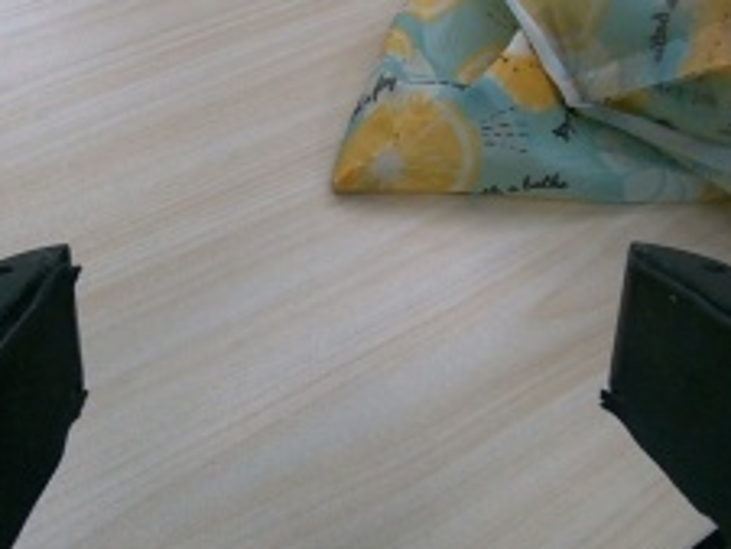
From the camera's viewpoint, is point column 115, row 332 closer in than point column 66, row 99? Format: JSON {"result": true}
Which is closer to where the photo was taken from, point column 183, row 95 or point column 173, row 362? Format: JSON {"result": "point column 173, row 362"}
camera to point column 605, row 349 longer than camera to point column 186, row 456? Format: JSON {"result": true}
How distant is point column 183, row 95 from point column 605, row 349? Use cm. Format: JSON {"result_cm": 15.9}
Less than 10 cm between the lens and point column 586, row 225? Format: JSON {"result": false}
